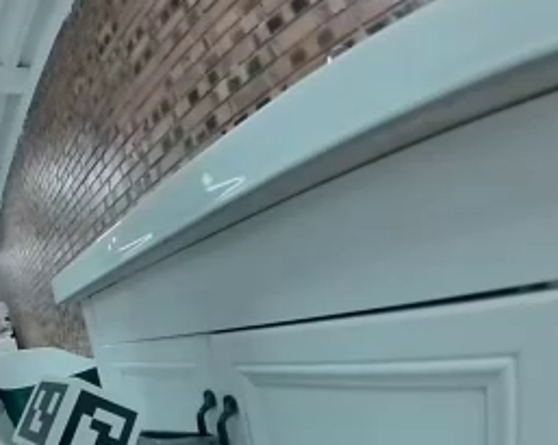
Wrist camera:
**Question:** What's the range from the camera to the spot at pixel (472, 326)?
**Answer:** ~18.3 centimeters

**Question:** How far is the spot at pixel (411, 428) from where the picture was taken?
**Answer:** ~19.8 centimeters

**Question:** Could you estimate how far the spot at pixel (148, 333) is from the camera?
**Answer:** ~38.8 centimeters

